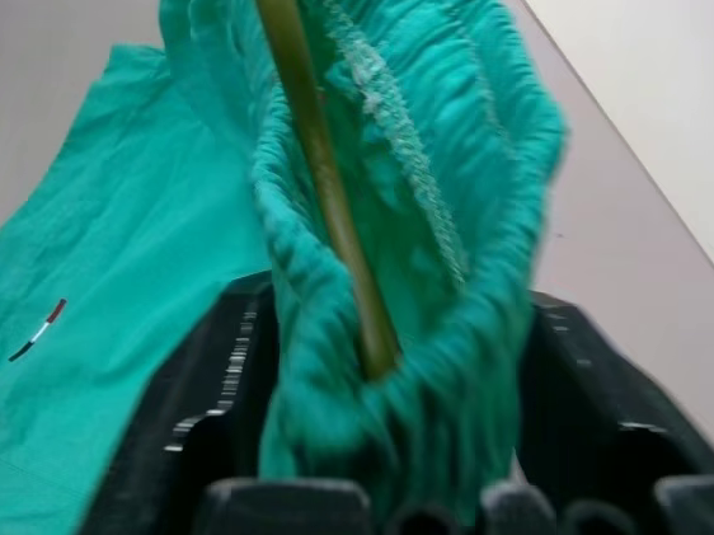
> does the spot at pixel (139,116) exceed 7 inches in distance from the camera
yes
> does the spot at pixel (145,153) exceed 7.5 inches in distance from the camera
yes
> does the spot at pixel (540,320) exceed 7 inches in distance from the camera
no
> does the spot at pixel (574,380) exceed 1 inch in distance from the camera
yes
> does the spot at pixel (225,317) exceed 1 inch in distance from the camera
yes
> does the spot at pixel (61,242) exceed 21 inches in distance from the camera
no
